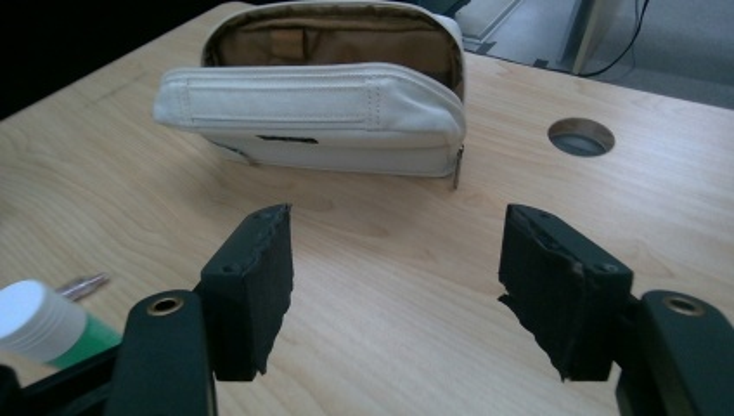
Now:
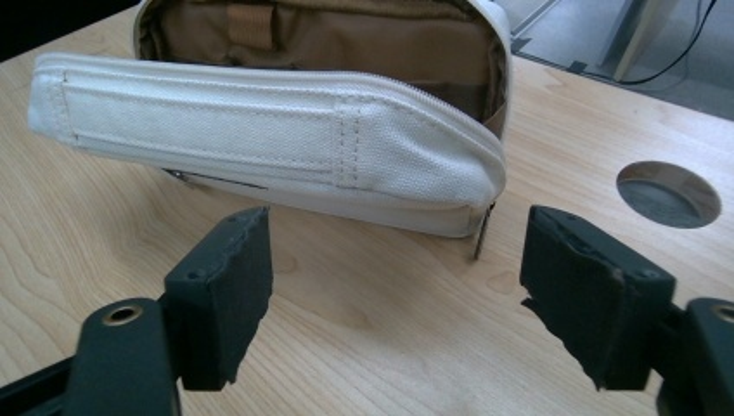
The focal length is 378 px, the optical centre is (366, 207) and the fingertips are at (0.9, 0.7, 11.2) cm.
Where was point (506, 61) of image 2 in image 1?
[460, 54]
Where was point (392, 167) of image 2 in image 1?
[399, 113]
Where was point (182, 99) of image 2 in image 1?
[271, 87]
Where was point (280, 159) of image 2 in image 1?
[333, 116]
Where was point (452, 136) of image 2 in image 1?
[432, 94]
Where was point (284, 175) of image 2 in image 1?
[334, 127]
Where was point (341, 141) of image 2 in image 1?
[369, 101]
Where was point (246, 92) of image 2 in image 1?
[311, 79]
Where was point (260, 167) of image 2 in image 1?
[320, 123]
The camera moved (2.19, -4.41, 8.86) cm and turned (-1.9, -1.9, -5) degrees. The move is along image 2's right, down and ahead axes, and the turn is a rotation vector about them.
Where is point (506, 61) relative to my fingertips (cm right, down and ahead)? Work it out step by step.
In image 1: (460, 54)
Lens distortion: small
Without the rotation = (460, 54) rotated by (1.9, 1.9, 5) degrees = (489, 47)
Parallax in x = 489 - 506 = -17 px
Pixels from centre = 489 - 366 = 123 px
Depth = (focal length * move right - pixels from centre * move ahead) / parallax = (378 * 2.19 - 123 * 8.86) / (-17) = (827.82 - 1089.78) / (-17) = -261.96 / (-17) = 15.4 cm
Right of the camera = (x - centre x) * depth / focal length = (506 - 366) * 15.4 / 378 = 5.7 cm
Down from the camera = (y - centre y) * depth / focal length = (61 - 207) * 15.4 / 378 = -5.9 cm
From the fingertips = (right, down, depth) - fingertips = (5.7, -5.9, 15.4) - (0.9, 0.7, 11.2) = (4.8, -6.6, 4.2) cm
Between the fingers? no
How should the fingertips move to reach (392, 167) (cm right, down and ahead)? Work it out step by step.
In image 1: (399, 113)
Lens distortion: small
Without the rotation = (399, 113) rotated by (1.9, 1.9, 5) degrees = (421, 103)
Parallax in y = 103 - 167 = -64 px
Pixels from centre = 103 - 207 = -104 px
Depth = (focal length * move down - pixels from centre * move ahead) / parallax = (378 * (-4.41) - (-104) * 8.86) / (-64) = (-1666.98 - (-921.44)) / (-64) = -745.54 / (-64) = 11.6 cm
Right of the camera = (x - centre x) * depth / focal length = (392 - 366) * 11.6 / 378 = 0.8 cm
Down from the camera = (y - centre y) * depth / focal length = (167 - 207) * 11.6 / 378 = -1.2 cm
From the fingertips = (right, down, depth) - fingertips = (0.8, -1.2, 11.6) - (0.9, 0.7, 11.2) = (-0.1, -1.9, 0.4) cm
Between the fingers? maybe
